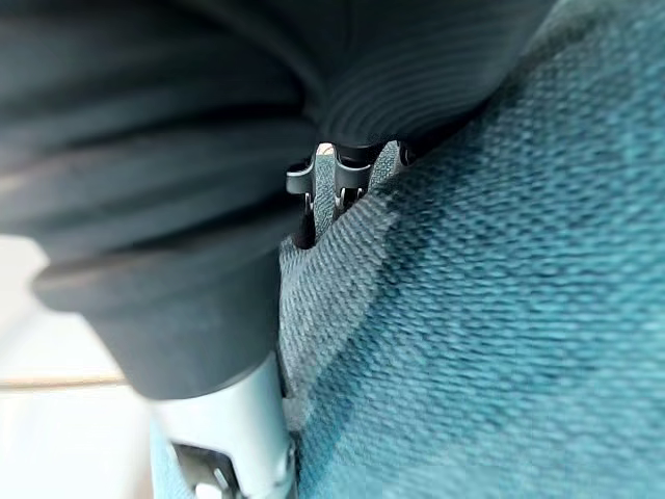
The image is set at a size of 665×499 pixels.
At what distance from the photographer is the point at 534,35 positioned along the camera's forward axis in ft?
0.208

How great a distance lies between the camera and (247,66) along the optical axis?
0.045 m

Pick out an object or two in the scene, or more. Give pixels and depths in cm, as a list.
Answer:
- weave [498, 260]: 6.6 cm

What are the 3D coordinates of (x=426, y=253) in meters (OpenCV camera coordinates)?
(0.025, -0.002, 0.077)

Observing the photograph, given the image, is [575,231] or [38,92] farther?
[575,231]

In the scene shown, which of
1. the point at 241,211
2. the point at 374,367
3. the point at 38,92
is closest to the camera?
the point at 38,92

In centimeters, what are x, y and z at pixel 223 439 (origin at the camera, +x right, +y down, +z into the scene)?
(-2.2, 4.0, 7.1)

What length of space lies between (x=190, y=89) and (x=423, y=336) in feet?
0.215

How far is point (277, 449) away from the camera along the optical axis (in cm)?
7.8

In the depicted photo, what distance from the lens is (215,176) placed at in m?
0.049

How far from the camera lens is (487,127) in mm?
73

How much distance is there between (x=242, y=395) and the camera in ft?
0.224

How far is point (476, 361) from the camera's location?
0.065 metres

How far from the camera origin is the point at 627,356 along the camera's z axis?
5.0 centimetres

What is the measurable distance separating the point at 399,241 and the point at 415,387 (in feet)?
0.116

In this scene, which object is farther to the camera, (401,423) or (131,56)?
(401,423)

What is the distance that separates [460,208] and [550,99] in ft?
0.090
